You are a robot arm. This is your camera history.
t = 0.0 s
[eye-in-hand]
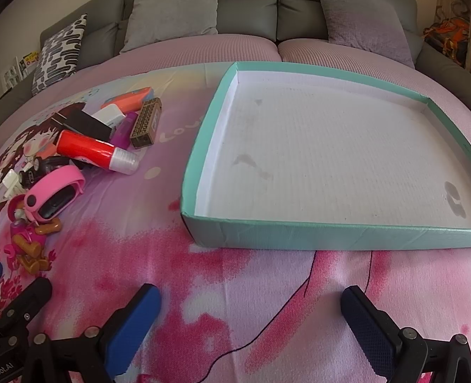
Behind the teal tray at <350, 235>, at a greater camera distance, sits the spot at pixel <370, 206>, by 3.1 cm.
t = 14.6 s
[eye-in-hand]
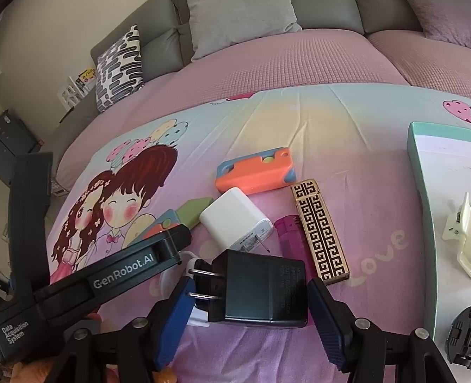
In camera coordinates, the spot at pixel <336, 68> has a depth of 31.3 cm.
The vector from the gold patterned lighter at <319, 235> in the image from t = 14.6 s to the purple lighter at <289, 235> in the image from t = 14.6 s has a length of 2.2 cm.
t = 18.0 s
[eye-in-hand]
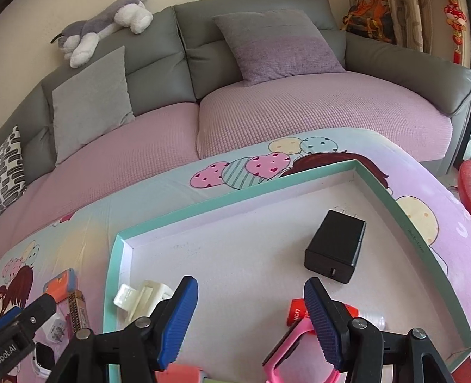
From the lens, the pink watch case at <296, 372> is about 10.9 cm away.
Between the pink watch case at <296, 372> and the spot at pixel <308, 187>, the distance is 18.4 cm.
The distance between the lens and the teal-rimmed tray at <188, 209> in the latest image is 22.5 cm.
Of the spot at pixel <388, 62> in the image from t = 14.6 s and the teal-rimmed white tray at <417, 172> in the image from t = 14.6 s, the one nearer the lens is the teal-rimmed white tray at <417, 172> in the image from t = 14.6 s.
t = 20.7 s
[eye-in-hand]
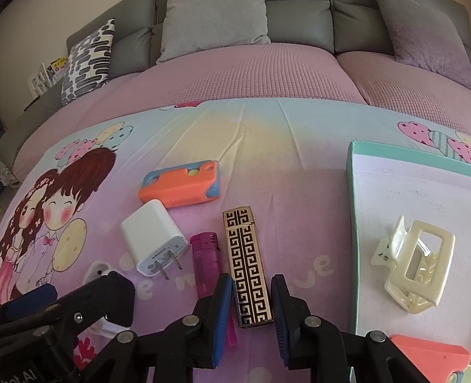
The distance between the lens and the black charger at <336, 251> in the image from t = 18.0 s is 14.6 cm.
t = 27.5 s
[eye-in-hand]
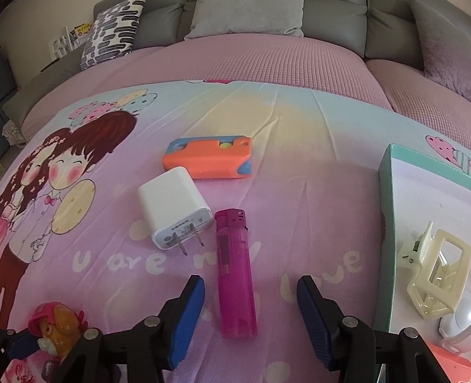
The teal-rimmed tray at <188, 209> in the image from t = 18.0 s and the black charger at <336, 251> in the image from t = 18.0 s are 15.0 cm apart.
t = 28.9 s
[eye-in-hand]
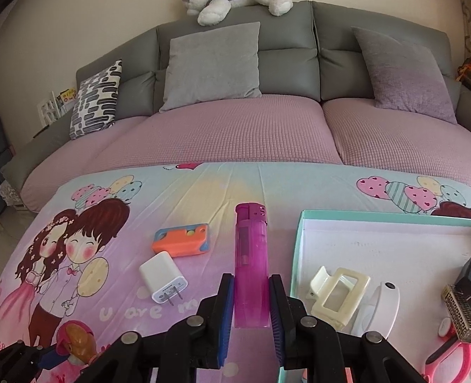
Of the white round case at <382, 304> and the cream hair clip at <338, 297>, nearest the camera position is the white round case.
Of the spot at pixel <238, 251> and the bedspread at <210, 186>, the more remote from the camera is the bedspread at <210, 186>.
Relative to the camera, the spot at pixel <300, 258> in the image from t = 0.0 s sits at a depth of 10.9 cm.
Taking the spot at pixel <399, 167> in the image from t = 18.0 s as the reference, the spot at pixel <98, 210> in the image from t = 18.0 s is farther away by 9.5 cm.
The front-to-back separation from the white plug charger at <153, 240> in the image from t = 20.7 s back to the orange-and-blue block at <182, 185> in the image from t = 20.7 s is 3.3 cm.
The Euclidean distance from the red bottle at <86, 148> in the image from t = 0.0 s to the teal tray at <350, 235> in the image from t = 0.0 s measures 18.7 cm.
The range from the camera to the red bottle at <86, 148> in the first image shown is 13.8 cm.
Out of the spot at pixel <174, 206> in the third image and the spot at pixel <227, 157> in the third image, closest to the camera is the spot at pixel <174, 206> in the third image.
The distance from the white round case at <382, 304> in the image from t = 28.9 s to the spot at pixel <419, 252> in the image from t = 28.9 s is 12.3 cm.
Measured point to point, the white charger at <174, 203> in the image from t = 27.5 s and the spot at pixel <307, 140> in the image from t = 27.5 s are 13.0 cm apart.
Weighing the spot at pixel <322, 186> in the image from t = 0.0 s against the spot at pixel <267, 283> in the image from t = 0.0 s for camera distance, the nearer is the spot at pixel <267, 283> in the image from t = 0.0 s.
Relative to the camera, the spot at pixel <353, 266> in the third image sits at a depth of 13.5 cm.
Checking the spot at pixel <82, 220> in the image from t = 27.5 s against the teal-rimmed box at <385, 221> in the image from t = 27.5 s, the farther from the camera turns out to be the spot at pixel <82, 220> in the image from t = 27.5 s.
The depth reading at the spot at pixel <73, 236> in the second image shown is 29.8 cm.
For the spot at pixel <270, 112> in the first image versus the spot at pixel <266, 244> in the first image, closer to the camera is the spot at pixel <266, 244> in the first image.
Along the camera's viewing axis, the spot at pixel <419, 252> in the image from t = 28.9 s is 17.6 cm out.
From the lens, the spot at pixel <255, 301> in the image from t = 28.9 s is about 10.7 cm away.
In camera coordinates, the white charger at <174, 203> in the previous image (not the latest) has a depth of 13.1 cm.
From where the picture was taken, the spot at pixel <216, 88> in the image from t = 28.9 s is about 74.0 cm away.
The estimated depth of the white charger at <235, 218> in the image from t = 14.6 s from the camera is 15.8 cm.
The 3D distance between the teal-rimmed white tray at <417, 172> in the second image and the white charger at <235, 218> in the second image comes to 14.4 cm.
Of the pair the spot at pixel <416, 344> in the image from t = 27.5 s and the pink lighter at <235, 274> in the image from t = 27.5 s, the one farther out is the pink lighter at <235, 274> in the image from t = 27.5 s.
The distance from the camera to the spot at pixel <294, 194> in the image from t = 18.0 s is 23.2 cm.
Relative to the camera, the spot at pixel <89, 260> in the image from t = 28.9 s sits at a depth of 26.4 cm.
